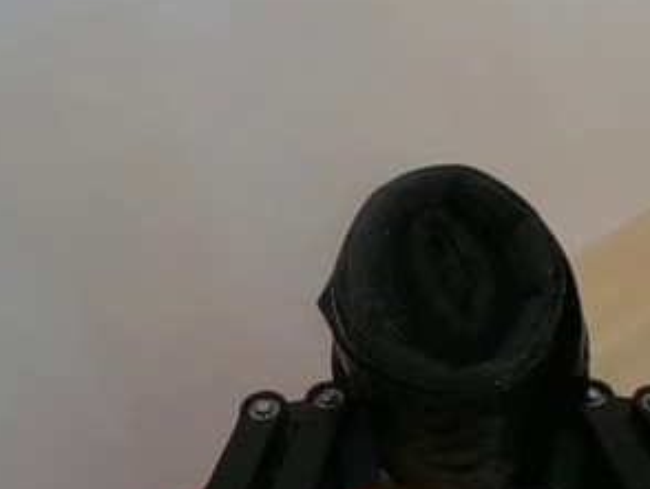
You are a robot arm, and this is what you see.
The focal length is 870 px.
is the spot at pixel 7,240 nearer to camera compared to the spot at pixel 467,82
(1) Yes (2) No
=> (1) Yes
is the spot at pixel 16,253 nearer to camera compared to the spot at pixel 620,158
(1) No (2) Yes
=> (2) Yes
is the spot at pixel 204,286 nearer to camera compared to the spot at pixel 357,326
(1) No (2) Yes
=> (1) No
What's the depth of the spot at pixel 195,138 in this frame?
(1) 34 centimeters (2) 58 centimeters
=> (1) 34 centimeters
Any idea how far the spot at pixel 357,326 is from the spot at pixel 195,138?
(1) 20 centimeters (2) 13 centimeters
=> (1) 20 centimeters
